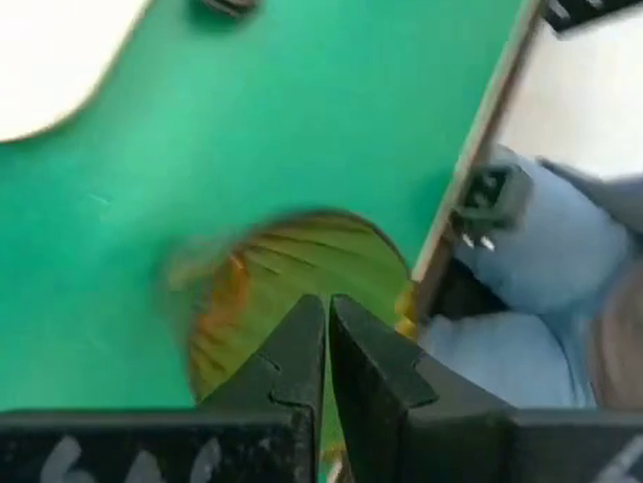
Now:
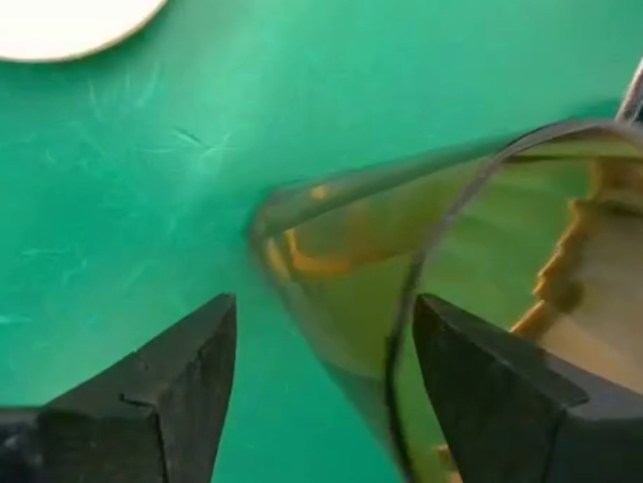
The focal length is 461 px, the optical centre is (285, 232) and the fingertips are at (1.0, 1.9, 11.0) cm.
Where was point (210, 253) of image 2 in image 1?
[118, 290]
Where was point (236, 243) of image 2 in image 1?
[140, 283]
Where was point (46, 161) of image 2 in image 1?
out of view
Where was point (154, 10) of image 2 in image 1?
[81, 106]
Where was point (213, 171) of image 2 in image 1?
[121, 225]
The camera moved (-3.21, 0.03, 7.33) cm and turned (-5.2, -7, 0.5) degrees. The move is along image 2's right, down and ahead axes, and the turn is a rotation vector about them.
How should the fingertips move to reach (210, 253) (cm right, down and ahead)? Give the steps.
Same point in image 1: (118, 290)
Lens distortion: small
With the camera's turn undone = (118, 290) rotated by (5.2, 7, -0.5) degrees = (181, 248)
Shift in x = 181 - 210 = -29 px
Pixels from centre = 181 - 285 = -104 px
Depth = (focal length · move right - pixels from centre · move ahead) / shift = (461 · (-3.21) - (-104) · 7.33) / (-29) = (-1479.81 - (-762.32)) / (-29) = -717.49 / (-29) = 24.7 cm
Right of the camera = (x - centre x) · depth / focal length = (210 - 285) · 24.7 / 461 = -4.0 cm
Down from the camera = (y - centre y) · depth / focal length = (253 - 232) · 24.7 / 461 = 1.1 cm
Offset = (right, down, depth) - fingertips = (-4.0, 1.1, 24.7) - (1.0, 1.9, 11.0) = (-5.0, -0.8, 13.7) cm
Would closing now pinch that exact spot? no
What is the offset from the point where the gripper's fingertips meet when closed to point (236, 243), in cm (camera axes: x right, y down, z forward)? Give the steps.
Same point in image 1: (140, 283)
Lens distortion: small
With the camera's turn undone = (140, 283) rotated by (5.2, 7, -0.5) degrees = (201, 241)
Shift in x = 201 - 236 = -35 px
Pixels from centre = 201 - 285 = -84 px
Depth = (focal length · move right - pixels from centre · move ahead) / shift = (461 · (-3.21) - (-84) · 7.33) / (-35) = (-1479.81 - (-615.72)) / (-35) = -864.09 / (-35) = 24.7 cm
Right of the camera = (x - centre x) · depth / focal length = (236 - 285) · 24.7 / 461 = -2.6 cm
Down from the camera = (y - centre y) · depth / focal length = (243 - 232) · 24.7 / 461 = 0.6 cm
Offset = (right, down, depth) - fingertips = (-2.6, 0.6, 24.7) - (1.0, 1.9, 11.0) = (-3.6, -1.3, 13.7) cm
Would closing now pinch that exact spot? no
